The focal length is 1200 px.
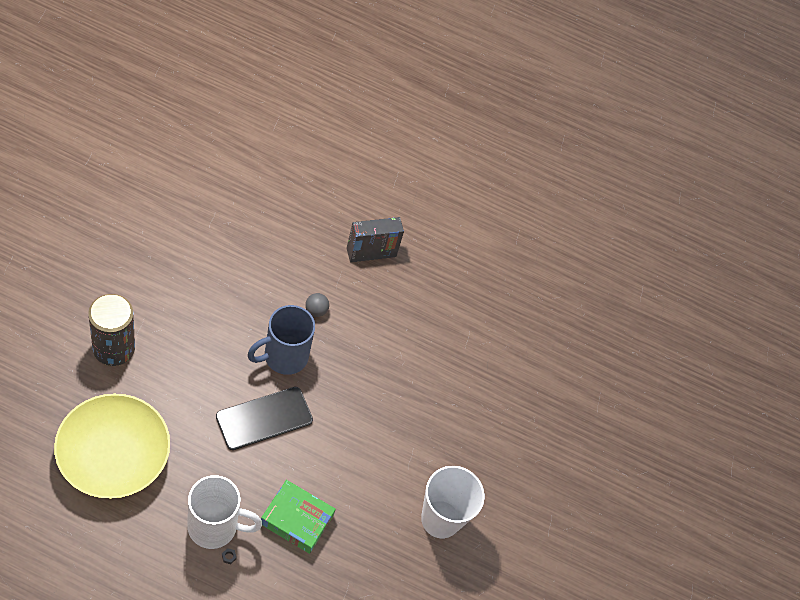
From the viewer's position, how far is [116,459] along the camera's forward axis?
5.987 feet

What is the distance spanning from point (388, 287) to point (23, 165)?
2.161ft

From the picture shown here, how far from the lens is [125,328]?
181.5 centimetres

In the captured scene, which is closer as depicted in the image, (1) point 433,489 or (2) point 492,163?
(1) point 433,489

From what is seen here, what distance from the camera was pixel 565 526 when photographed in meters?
1.895

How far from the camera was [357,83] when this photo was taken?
2.273 m

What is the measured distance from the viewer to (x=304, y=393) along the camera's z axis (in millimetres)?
1935

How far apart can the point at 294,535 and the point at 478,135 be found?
86.5 cm

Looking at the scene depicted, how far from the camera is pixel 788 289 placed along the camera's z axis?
219.8 cm

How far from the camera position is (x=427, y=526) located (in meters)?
1.831

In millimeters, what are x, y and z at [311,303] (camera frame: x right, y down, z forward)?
(-145, 6, 1979)

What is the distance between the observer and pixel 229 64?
224.6 cm

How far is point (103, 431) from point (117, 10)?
2.824 ft

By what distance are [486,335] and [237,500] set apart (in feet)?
1.782

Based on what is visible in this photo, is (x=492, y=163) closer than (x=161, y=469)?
No

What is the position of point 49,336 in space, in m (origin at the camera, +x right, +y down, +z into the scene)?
(-0.556, 0.058, 1.912)

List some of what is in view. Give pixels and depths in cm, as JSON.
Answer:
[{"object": "mug", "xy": [289, 331], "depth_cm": 196.5}, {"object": "box", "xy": [375, 239], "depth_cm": 202.4}]

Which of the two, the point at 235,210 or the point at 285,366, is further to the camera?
the point at 235,210
